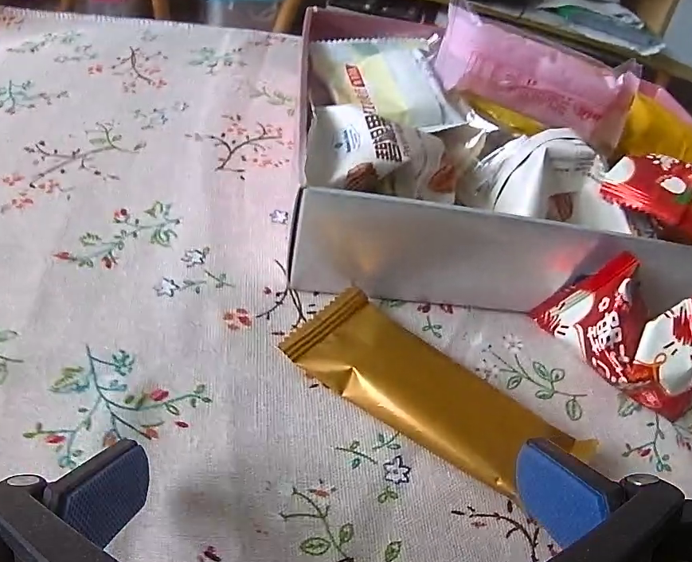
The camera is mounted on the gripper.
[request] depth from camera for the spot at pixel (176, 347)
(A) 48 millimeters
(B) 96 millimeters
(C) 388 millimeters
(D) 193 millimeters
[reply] D
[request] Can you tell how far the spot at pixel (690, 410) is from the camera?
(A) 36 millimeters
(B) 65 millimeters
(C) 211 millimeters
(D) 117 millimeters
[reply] C
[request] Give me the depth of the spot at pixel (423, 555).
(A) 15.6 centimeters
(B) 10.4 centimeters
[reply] A
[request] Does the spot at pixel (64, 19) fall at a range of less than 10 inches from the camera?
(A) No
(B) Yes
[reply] A
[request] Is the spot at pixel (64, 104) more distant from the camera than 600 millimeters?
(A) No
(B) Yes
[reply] A
